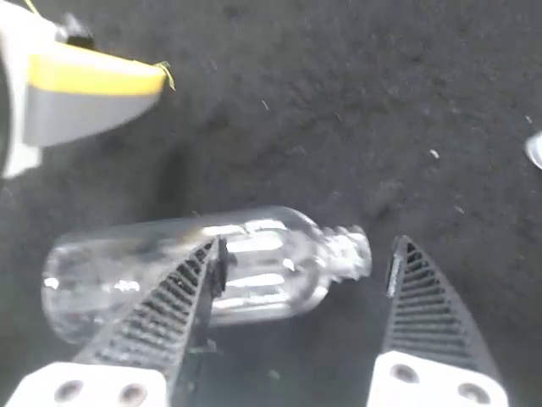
In terms of distance to the camera, which is greater: the bottle at pixel column 264, row 264 or the spot at column 193, row 369?
a) the spot at column 193, row 369
b) the bottle at pixel column 264, row 264
=> b
In terms of distance to the camera, which is greater: the spot at column 485, row 148 or the spot at column 190, row 281?
a) the spot at column 190, row 281
b) the spot at column 485, row 148
=> b
In terms of distance to the camera, which is greater: the spot at column 429, row 26 or the spot at column 91, row 375?
a) the spot at column 429, row 26
b) the spot at column 91, row 375
=> a
In terms of distance to the camera, which is greater: the spot at column 382, row 296 or the spot at column 188, row 59?
a) the spot at column 382, row 296
b) the spot at column 188, row 59
=> b
dist the spot at column 188, row 59 to the bottle at pixel column 264, row 264?
a) 23.3 cm
b) 2.5 cm
c) 11.0 cm
d) 5.2 cm
=> c
Give the 3D distance separating the spot at column 485, row 148 and the spot at column 382, row 296.
a) 27.0 cm
b) 17.9 cm
c) 11.8 cm
d) 7.8 cm
=> d
Estimate the distance that separates the spot at column 193, row 369 and the spot at column 429, row 26.
a) 18.1 cm
b) 9.9 cm
=> a
